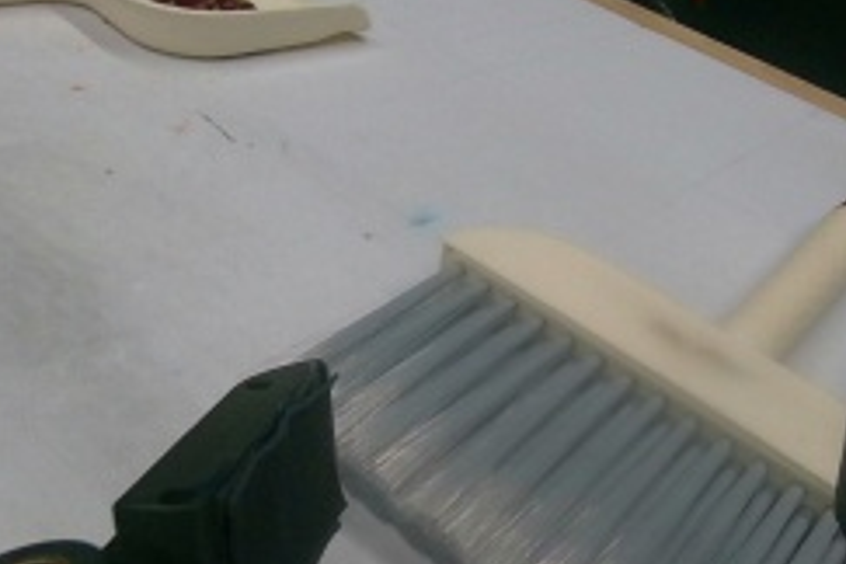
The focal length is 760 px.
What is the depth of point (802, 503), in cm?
17.5
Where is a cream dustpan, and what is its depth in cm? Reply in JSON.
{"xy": [203, 33], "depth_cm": 29.9}
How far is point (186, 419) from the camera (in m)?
0.177
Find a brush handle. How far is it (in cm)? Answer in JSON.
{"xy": [788, 304], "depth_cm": 23.6}
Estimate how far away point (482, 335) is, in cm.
19.4
